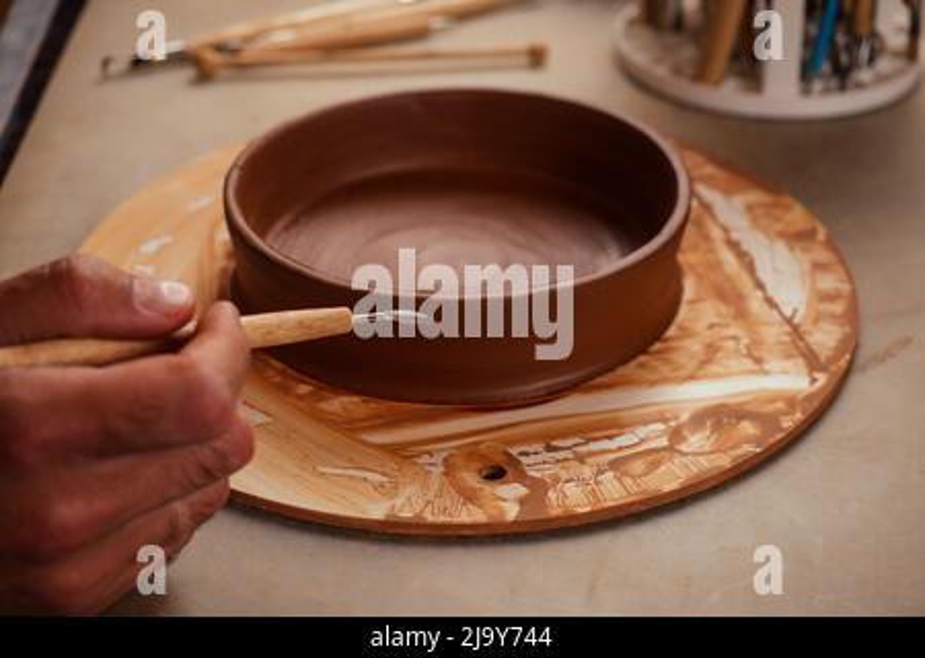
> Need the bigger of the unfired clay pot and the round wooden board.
The round wooden board
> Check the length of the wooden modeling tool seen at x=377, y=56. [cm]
17.8 cm
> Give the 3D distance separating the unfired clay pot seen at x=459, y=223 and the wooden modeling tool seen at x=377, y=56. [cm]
20.8 cm
